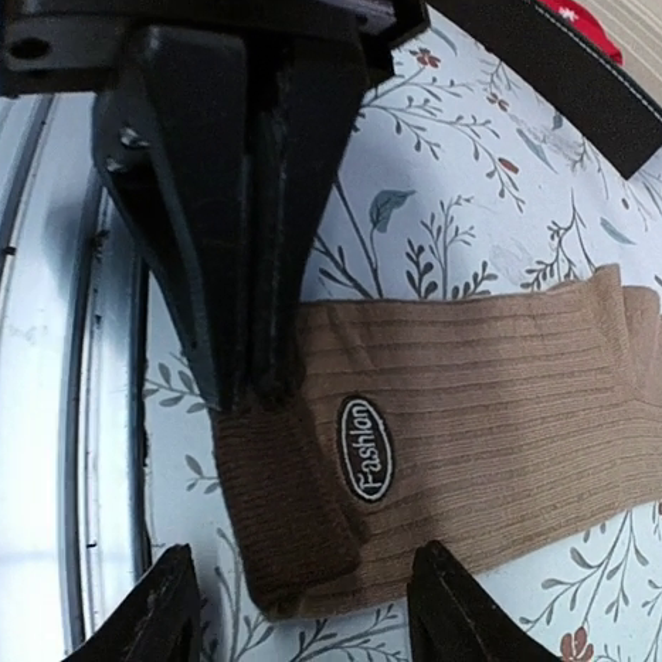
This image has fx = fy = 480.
Q: For a grab at the centre of this view, which way should the robot correct to get the brown knit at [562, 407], left or right?
A: right
Q: To group a napkin with the brown knit, which side of the photo, right or left, should it be placed on?
A: right
